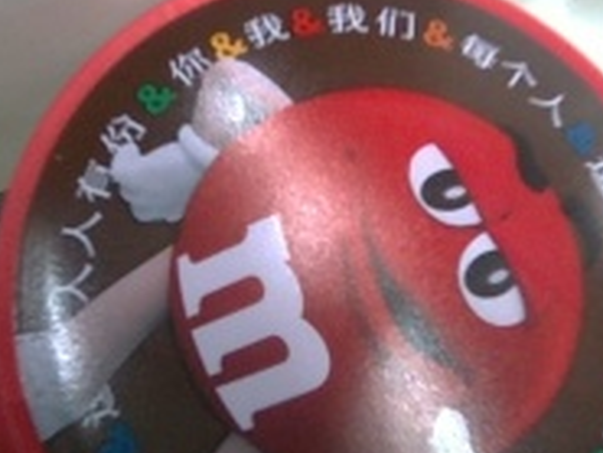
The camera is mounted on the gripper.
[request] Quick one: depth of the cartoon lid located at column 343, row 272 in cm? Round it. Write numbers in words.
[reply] Six centimetres
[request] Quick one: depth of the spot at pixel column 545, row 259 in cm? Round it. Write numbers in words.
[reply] Six centimetres
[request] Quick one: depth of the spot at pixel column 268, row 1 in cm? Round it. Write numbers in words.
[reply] Seven centimetres
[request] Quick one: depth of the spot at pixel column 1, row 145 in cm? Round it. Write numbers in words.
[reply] Nine centimetres
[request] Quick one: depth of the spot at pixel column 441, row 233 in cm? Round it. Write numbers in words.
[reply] Six centimetres
